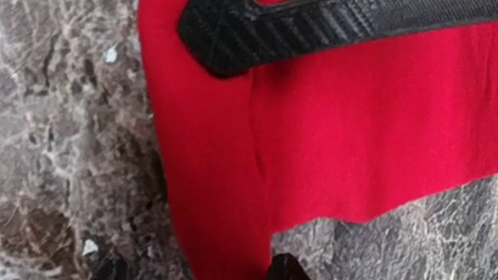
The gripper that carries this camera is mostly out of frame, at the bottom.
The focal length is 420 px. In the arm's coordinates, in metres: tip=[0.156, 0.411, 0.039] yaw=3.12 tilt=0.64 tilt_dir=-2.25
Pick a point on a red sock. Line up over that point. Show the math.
Red sock: at (354, 132)
Where the gripper would land: (157, 235)
Error right in the picture ≈ 0.059 m
Error up in the picture ≈ 0.024 m
Picture right, in the arm's axes = (cos(yaw), sin(yaw)) = (cos(3.12), sin(3.12)) = (-1.000, 0.022)
Picture up, in the arm's axes = (-sin(yaw), cos(yaw)) = (-0.022, -1.000)
Move = error right × picture right + error up × picture up = 0.059 × (-1.000, 0.022) + 0.024 × (-0.022, -1.000) = (-0.060, -0.023) m
Target = tip + move = (0.156, 0.411) + (-0.060, -0.023) = (0.096, 0.388) m
Distance to move = √((-0.060)² + (-0.023)²) = 0.064 m
Lined up before the move (within 0.02 m)? 0.064 ≥ 0.02, so no
